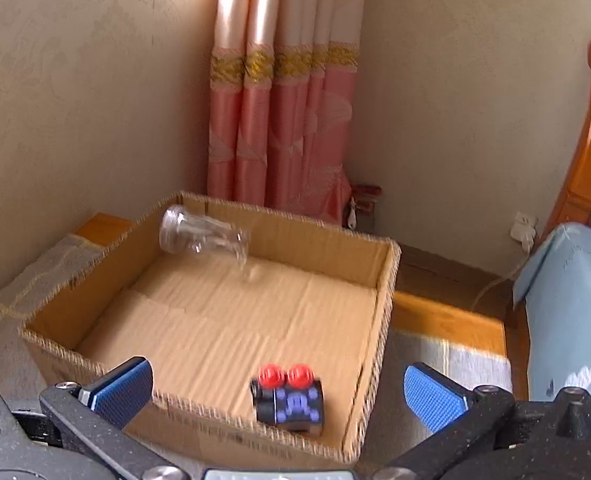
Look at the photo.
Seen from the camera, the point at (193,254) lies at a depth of 430 mm.
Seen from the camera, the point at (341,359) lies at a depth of 330 mm.
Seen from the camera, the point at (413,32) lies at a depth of 1056 mm.
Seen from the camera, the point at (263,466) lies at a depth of 219 mm.
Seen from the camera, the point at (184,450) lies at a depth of 242 mm.
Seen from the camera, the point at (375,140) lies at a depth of 1268 mm.
